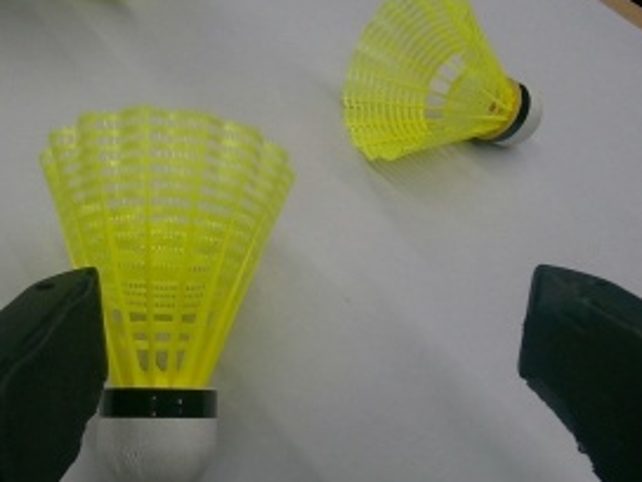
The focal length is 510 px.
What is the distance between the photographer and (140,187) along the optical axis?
0.107m

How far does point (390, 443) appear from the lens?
0.469 feet

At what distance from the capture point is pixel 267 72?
22.3cm

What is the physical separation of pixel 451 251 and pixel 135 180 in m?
0.124

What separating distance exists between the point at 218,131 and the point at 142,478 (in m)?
0.076

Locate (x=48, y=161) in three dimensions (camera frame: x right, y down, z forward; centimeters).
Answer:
(-6.4, -1.9, 11.5)

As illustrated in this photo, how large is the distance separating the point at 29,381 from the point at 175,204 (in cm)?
5.5

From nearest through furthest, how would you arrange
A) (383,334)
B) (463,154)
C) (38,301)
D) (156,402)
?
(38,301) < (156,402) < (383,334) < (463,154)

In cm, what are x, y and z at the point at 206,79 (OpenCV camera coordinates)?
(-4.7, -6.6, 20.8)

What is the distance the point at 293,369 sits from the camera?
0.146 meters

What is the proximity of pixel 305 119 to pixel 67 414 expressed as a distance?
0.533 ft

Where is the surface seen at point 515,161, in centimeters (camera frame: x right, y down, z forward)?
(8.5, -3.5, 23.7)

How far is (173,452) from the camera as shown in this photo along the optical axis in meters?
0.106

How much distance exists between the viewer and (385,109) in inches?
8.83

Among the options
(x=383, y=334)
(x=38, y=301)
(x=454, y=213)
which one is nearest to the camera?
(x=38, y=301)

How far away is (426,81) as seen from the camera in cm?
22.6

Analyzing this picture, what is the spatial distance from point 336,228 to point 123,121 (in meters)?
0.093

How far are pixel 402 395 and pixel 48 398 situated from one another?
109 millimetres

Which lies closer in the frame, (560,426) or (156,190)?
(156,190)

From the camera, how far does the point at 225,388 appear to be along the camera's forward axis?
0.449 ft

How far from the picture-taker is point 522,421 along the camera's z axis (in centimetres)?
16.0

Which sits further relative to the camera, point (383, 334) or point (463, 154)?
point (463, 154)

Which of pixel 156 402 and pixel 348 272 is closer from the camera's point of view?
pixel 156 402
